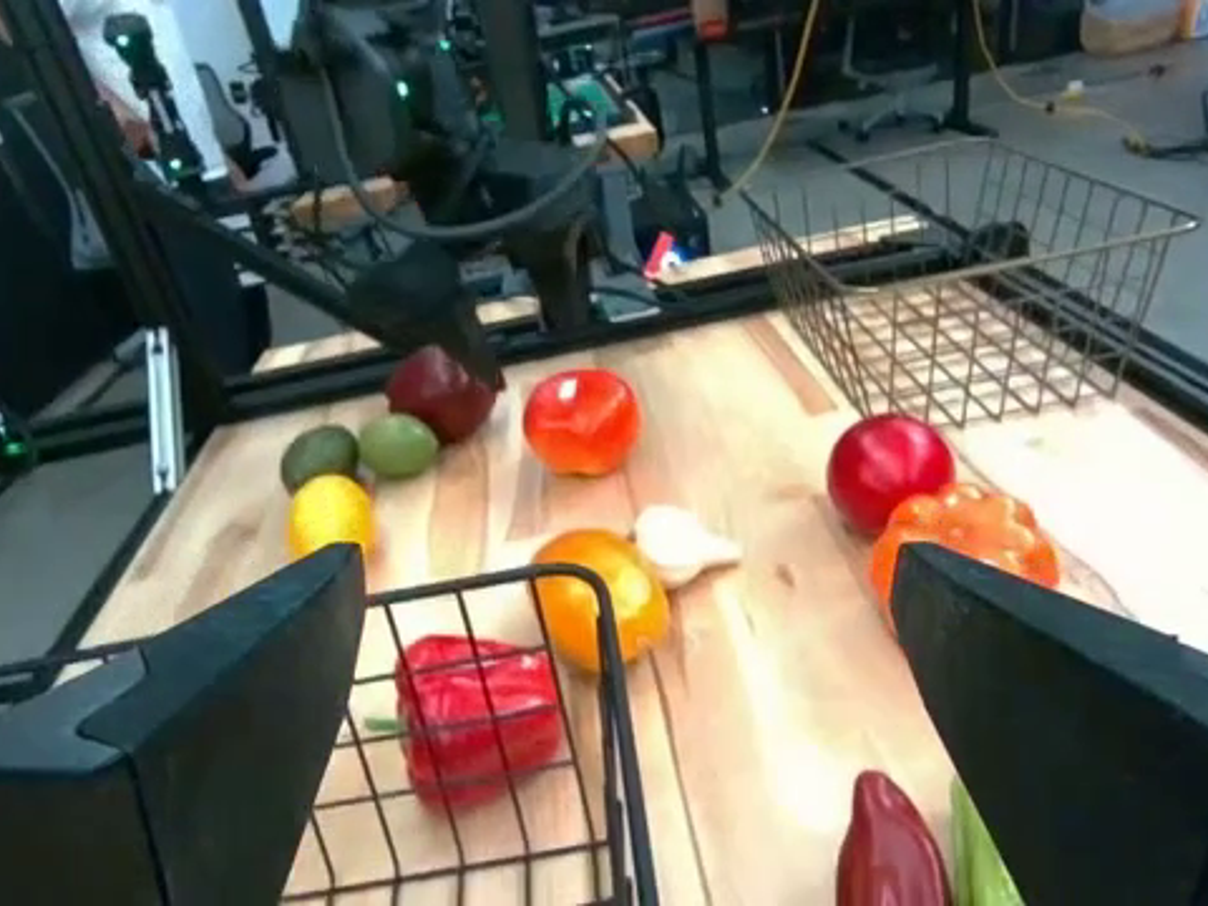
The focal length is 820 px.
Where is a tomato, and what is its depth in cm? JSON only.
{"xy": [585, 416], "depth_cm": 55.0}
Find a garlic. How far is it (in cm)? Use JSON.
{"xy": [685, 549], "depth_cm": 44.7}
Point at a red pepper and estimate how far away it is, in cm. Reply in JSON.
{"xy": [484, 726], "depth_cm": 33.8}
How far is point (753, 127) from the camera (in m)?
4.165
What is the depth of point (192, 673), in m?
0.069
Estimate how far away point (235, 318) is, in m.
0.870
